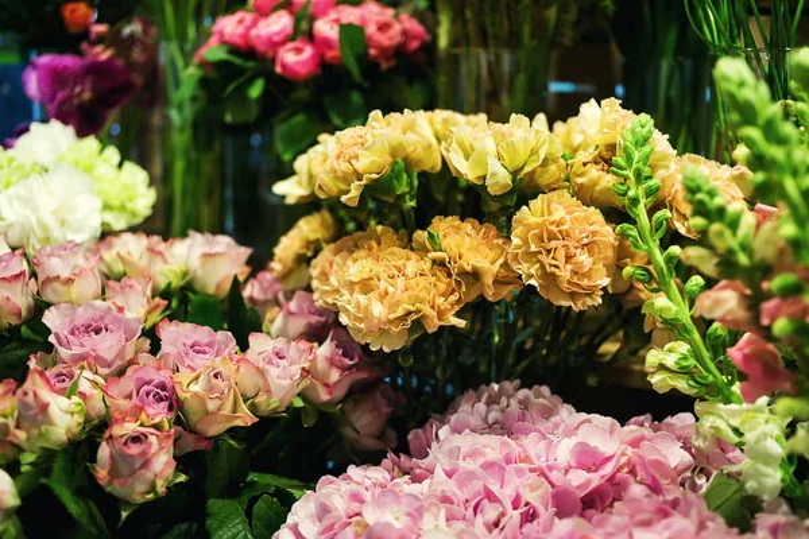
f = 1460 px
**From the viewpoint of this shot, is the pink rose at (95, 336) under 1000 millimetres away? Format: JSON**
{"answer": true}

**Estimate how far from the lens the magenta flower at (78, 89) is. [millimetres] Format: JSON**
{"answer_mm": 1006}

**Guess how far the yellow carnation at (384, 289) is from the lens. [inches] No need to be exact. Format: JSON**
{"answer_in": 28}

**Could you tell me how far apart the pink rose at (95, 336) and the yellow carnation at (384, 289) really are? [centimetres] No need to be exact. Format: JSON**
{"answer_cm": 14}

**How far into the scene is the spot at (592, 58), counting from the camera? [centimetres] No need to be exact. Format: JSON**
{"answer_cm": 100}

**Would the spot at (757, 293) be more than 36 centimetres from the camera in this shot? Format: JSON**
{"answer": true}

